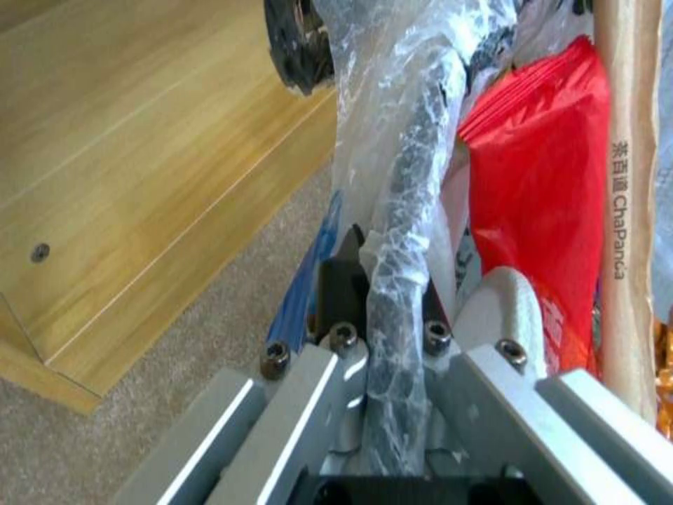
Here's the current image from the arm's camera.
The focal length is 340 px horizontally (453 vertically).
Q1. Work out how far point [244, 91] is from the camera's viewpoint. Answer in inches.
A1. That's 15in.

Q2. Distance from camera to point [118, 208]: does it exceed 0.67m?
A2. No

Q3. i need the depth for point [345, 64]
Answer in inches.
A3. I'd estimate 6in.

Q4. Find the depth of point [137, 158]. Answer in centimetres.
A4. Roughly 33cm.

